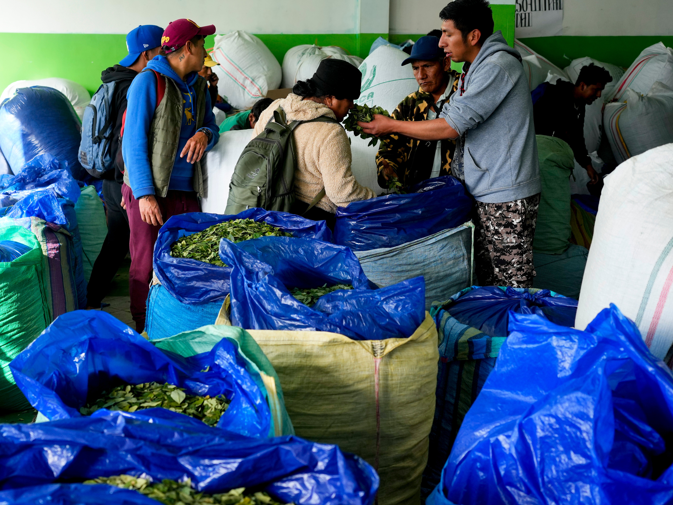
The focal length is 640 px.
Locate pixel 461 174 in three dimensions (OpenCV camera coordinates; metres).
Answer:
(0.50, -0.31, 2.53)

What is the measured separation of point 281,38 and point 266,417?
522cm

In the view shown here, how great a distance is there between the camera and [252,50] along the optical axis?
529 centimetres

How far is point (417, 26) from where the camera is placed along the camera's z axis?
5.93 m

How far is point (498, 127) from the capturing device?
233cm

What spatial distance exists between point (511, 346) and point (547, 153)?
2063 millimetres

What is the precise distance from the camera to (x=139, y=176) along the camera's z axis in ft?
8.34

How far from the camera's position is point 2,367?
7.62 ft

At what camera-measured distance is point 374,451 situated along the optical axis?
4.61ft

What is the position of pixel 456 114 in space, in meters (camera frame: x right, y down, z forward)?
(0.43, -0.49, 2.28)

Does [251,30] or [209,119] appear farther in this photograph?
[251,30]

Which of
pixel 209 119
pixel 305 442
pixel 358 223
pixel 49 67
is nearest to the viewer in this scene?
pixel 305 442

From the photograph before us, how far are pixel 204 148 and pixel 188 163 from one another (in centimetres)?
9

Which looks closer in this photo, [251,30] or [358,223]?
[358,223]

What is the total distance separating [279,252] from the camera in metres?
1.73

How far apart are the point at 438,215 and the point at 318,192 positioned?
0.47 meters

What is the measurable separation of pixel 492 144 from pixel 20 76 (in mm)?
4529

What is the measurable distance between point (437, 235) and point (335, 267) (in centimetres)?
73

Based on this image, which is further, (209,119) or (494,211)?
(209,119)

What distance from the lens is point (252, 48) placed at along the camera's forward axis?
5.30 meters

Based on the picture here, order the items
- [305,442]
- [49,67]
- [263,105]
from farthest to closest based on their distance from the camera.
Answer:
1. [49,67]
2. [263,105]
3. [305,442]

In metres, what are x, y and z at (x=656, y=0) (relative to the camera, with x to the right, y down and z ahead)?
(2.96, -2.33, 5.94)

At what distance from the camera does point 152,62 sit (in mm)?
2617
